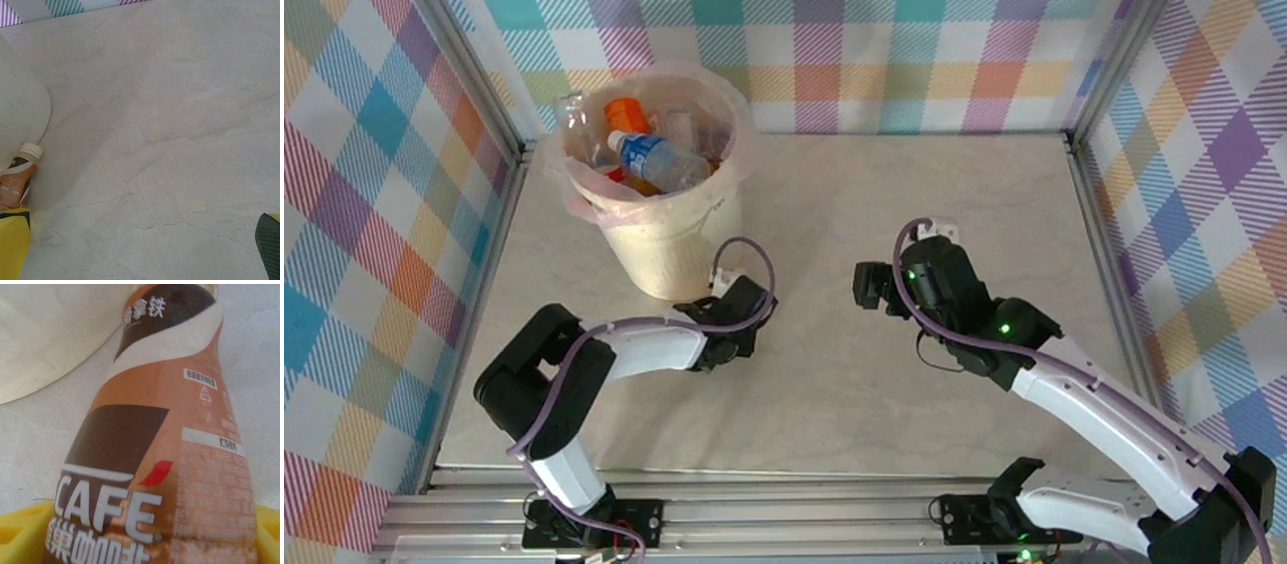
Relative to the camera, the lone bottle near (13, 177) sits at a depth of 33.9 cm.
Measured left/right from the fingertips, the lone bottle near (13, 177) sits 19.0 cm to the left.
